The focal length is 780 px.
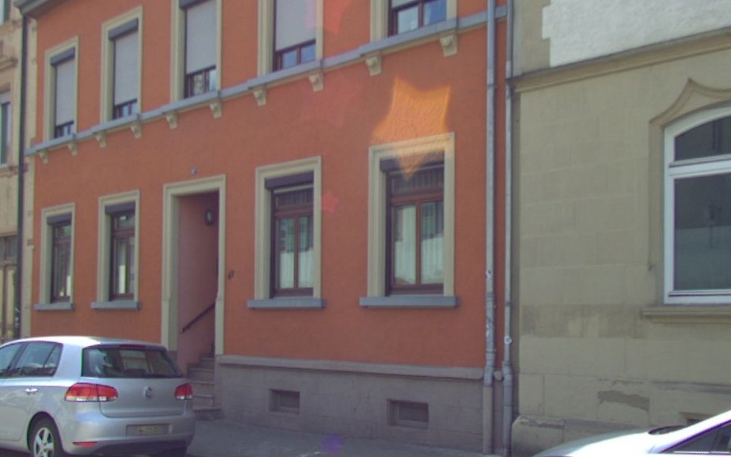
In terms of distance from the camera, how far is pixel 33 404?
7.95 metres

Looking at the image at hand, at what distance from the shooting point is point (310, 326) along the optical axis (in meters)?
11.0

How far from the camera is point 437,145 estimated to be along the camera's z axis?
9974 mm

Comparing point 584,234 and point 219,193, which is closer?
point 584,234

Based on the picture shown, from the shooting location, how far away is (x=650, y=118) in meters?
8.11

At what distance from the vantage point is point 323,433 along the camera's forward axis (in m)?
10.6

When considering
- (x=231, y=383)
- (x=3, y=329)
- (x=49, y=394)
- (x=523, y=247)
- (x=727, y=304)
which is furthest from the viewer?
(x=3, y=329)

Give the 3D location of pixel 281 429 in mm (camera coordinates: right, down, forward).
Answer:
(-1227, 2856, 11122)

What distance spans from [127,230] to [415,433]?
7.42 m

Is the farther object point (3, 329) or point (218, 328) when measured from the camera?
point (3, 329)

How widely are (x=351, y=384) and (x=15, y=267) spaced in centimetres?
973

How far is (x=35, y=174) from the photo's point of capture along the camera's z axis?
1662cm

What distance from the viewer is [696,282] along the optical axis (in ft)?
26.1

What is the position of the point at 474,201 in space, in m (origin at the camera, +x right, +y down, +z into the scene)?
(1.30, -0.30, 9.55)

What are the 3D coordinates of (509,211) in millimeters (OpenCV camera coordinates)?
(1666, -172, 9236)

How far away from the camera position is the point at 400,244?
35.5 feet

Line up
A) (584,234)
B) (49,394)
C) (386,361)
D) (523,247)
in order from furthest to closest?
(386,361), (523,247), (584,234), (49,394)

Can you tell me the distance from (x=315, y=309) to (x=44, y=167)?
27.7 ft

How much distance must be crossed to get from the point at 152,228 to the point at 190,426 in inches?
239

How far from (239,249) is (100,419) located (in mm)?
4881

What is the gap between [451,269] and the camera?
9625 millimetres

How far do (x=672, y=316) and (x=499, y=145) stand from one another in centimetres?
283

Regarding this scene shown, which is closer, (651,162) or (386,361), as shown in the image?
(651,162)
